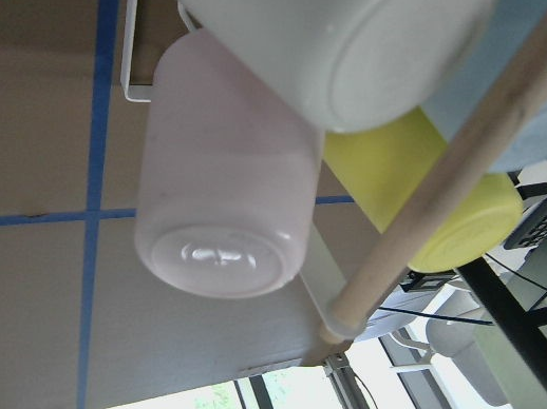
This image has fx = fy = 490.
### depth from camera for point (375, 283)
The depth is 18.4 centimeters.

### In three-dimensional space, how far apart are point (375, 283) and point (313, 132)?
Best guess: 6.6 centimeters.

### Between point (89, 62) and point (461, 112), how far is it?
About 19.3 centimeters apart.

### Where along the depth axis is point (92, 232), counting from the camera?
Point (92, 232) sits about 36.8 centimeters away.

